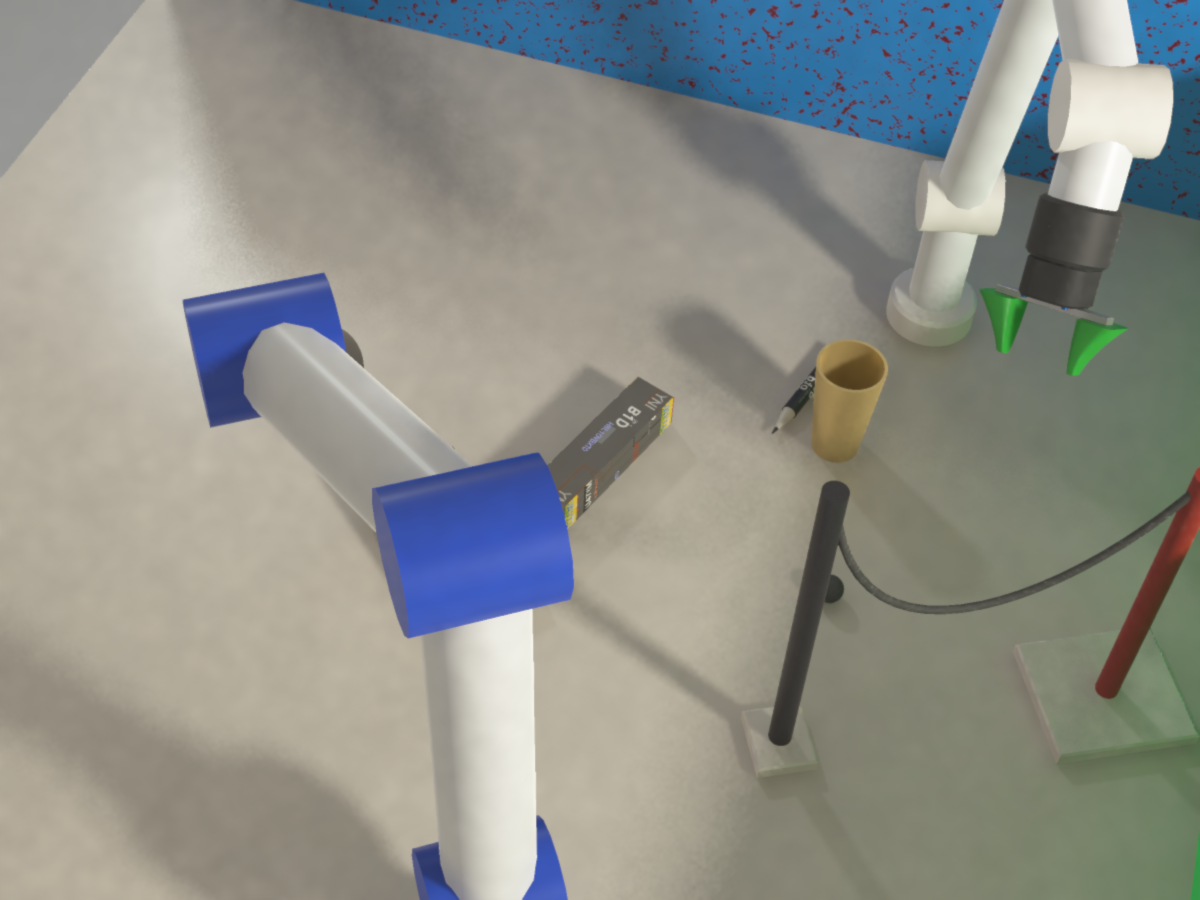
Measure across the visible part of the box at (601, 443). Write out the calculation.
Actual size ≈ 5.5 cm
Edge pixels: (585, 428), (626, 468)
Size in pixels = √((626 − 585)² + (468 − 428)²) = 57 px
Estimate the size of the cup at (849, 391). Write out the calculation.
Actual size ≈ 12.1 cm
Edge pixels: (845, 461), (853, 339)
Size in pixels = √((853 − 845)² + (461 − 339)²) = 122 px
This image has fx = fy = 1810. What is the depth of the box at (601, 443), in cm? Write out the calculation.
Distance from the camera = focal length × actual size / size in pixels = 1810 × 5.5 / 57 = 174.6 cm
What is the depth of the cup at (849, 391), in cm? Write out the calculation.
Distance from the camera = focal length × actual size / size in pixels = 1810 × 12.1 / 122 = 179.5 cm
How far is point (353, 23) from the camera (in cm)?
214.3
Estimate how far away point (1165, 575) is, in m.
1.429
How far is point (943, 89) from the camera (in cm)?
196.4
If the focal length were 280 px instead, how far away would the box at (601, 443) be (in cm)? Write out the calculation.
Distance from the camera = focal length × actual size / size in pixels = 280 × 5.5 / 57 = 27.0 cm
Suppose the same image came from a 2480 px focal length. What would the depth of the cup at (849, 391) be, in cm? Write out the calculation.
Distance from the camera = focal length × actual size / size in pixels = 2480 × 12.1 / 122 = 246.0 cm
